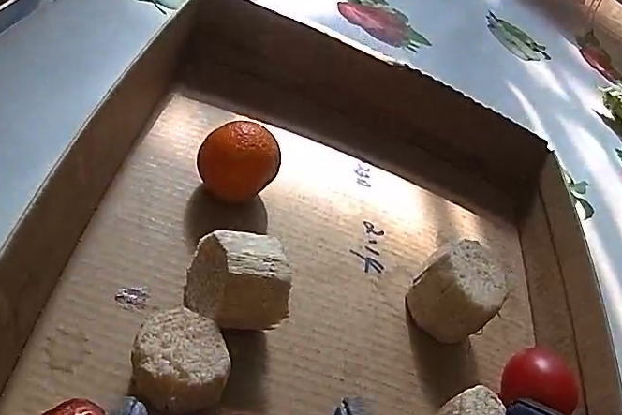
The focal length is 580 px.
**Question:** Suppose the picture is reflected across a vertical line. Would the red tomato at (537, 376) then sit to the left or right of the orange at (241, 152)?
A) right B) left
**Answer:** B) left

**Question:** If a scanner read this picture from top to bottom, which of the orange at (241, 152) or the red tomato at (537, 376) would get scanned last?
A) the orange B) the red tomato
**Answer:** B) the red tomato

**Question:** With a gradient filter shading the upper part of the frame, which of the orange at (241, 152) or the red tomato at (537, 376) receives heavier shading?
A) the red tomato B) the orange
**Answer:** B) the orange

**Question:** To slide the orange at (241, 152) horizontally in the image until it touches the red tomato at (537, 376), which way does the orange at (241, 152) move, right or left?
A) left B) right
**Answer:** B) right

